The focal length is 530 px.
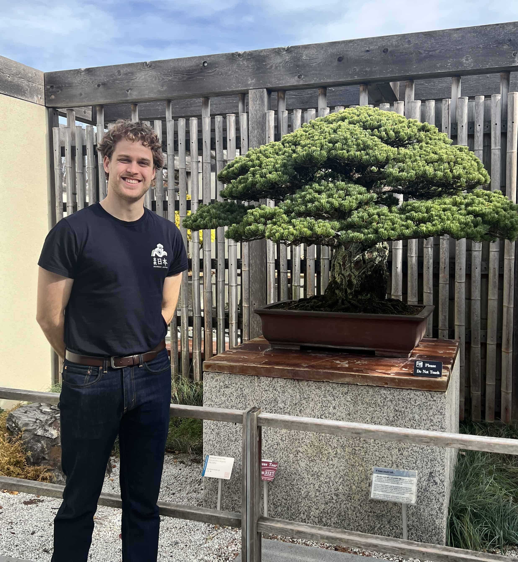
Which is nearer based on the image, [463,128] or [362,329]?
[362,329]

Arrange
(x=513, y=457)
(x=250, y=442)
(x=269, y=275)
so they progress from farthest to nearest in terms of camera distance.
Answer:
1. (x=269, y=275)
2. (x=513, y=457)
3. (x=250, y=442)

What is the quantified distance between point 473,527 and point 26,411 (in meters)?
2.42

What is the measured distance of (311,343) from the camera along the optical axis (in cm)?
245

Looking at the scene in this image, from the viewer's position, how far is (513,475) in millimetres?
2674

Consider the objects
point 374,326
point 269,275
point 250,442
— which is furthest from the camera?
point 269,275

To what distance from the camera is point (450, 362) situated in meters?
2.32

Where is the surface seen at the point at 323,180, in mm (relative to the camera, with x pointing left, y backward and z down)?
(-283, -2340, -441)

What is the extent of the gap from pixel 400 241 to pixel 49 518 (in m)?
2.42

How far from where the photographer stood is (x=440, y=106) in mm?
3355

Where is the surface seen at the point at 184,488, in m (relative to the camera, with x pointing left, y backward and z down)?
(0.39, -2.77, 1.08)

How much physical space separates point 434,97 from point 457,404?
2883mm

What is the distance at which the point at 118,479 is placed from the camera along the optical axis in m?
2.99

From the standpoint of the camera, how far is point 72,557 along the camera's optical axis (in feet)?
4.87

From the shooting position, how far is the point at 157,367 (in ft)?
5.23

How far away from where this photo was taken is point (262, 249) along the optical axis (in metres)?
3.46

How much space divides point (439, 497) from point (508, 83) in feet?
7.84

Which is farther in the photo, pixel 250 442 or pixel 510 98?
pixel 510 98

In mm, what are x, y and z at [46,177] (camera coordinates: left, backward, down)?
(1582, -3951, -767)

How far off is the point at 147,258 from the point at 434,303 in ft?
7.56

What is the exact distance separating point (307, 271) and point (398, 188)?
1.03m

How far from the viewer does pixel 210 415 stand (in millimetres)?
1606

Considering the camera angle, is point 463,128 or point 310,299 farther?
point 463,128
